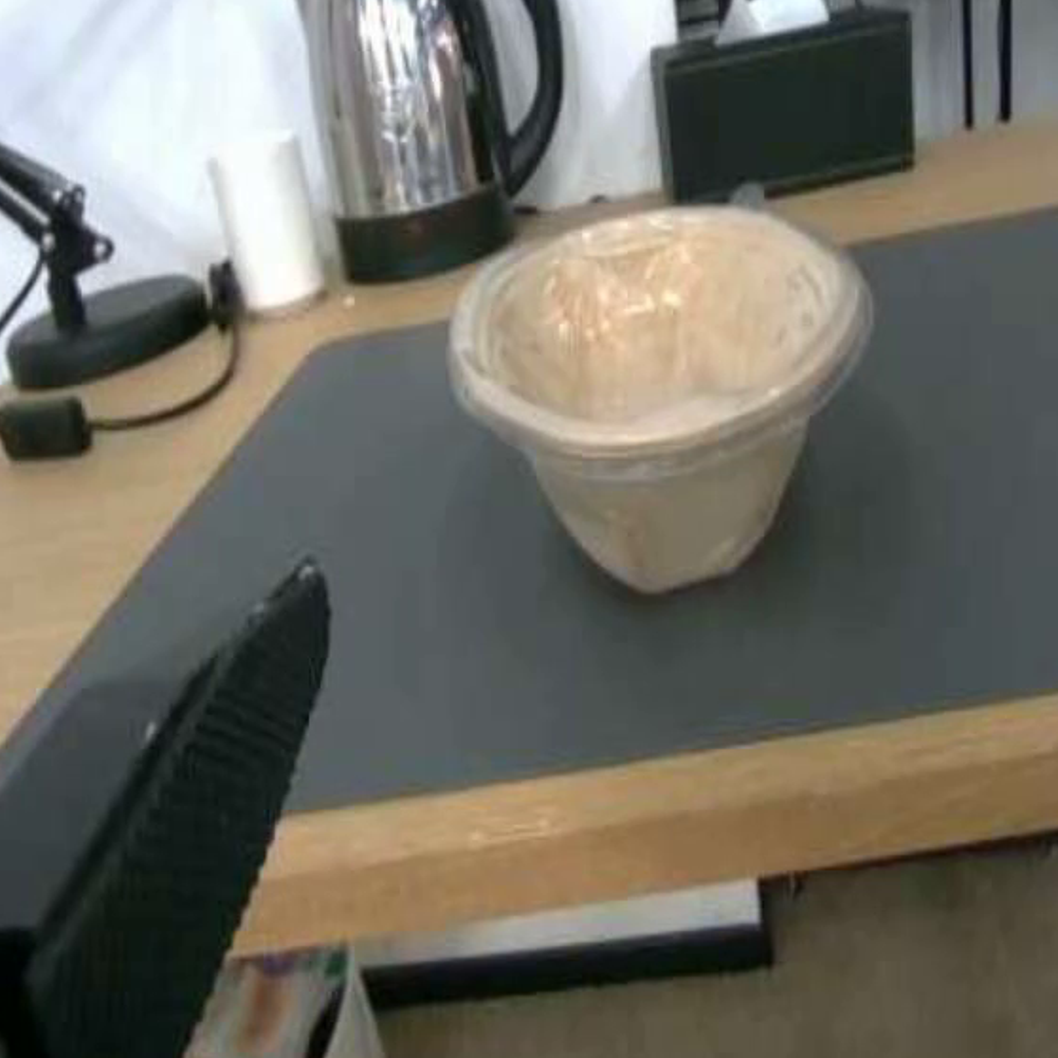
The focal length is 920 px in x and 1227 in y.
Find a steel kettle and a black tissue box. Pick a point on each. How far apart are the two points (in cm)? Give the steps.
Steel kettle: at (429, 164), depth ≈ 71.3 cm
Black tissue box: at (801, 107), depth ≈ 72.4 cm
Offset in the image plane ≈ 29.5 cm
Depth offset = 72.4 - 71.3 = 1.1 cm
Distance = √(offset in the image plane² + depth offset²) = √(29.5² + 1.1²) = 29.5 cm
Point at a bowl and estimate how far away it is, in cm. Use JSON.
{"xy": [656, 353], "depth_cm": 40.5}
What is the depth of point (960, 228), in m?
0.59
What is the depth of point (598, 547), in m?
0.29
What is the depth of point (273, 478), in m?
0.45
